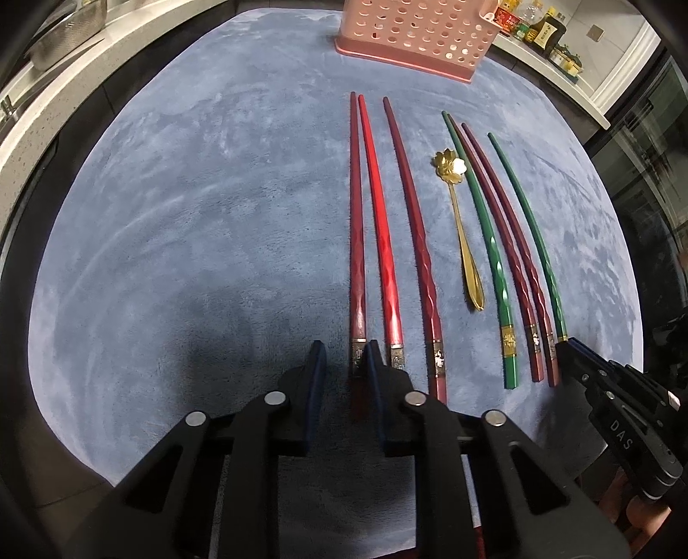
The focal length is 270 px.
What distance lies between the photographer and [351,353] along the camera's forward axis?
0.408 feet

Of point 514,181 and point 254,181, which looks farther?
point 514,181

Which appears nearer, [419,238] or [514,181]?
[419,238]

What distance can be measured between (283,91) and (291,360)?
0.693ft

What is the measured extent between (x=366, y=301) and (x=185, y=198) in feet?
0.410

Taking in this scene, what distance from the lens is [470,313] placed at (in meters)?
0.143

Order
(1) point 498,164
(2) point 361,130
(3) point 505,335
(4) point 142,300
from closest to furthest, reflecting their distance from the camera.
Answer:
(4) point 142,300 < (3) point 505,335 < (2) point 361,130 < (1) point 498,164

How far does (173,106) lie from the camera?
16.2 centimetres

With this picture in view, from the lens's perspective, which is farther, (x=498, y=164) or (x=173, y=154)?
(x=498, y=164)

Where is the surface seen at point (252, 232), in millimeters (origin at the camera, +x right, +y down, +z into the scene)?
(-50, -25, 136)

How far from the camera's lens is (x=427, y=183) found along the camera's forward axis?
6.66 inches

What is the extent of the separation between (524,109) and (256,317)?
45.5 cm

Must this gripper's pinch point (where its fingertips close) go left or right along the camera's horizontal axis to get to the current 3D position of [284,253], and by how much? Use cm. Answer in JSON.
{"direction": "left", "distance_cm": 3.1}

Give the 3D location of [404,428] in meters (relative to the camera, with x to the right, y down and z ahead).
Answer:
(0.017, 0.043, 0.066)

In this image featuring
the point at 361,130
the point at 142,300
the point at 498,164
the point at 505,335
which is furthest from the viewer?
the point at 498,164

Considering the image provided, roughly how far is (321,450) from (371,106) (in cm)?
24.6

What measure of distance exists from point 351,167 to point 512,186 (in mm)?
149

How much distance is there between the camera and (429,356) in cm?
12.9

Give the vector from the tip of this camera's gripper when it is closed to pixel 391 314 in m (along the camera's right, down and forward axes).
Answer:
(0.024, -0.017, 0.001)

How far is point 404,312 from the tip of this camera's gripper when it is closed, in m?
0.036

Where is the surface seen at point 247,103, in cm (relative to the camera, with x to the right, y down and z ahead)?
(-8.0, -14.3, 17.1)

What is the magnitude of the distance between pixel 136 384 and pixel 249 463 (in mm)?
101

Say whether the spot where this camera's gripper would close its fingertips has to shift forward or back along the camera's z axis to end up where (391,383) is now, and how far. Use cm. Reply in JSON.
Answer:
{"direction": "back", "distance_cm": 4.5}

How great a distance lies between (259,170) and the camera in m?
0.150

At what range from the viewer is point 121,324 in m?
0.107

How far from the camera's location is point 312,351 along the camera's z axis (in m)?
0.104

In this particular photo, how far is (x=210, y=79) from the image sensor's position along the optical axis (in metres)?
0.180
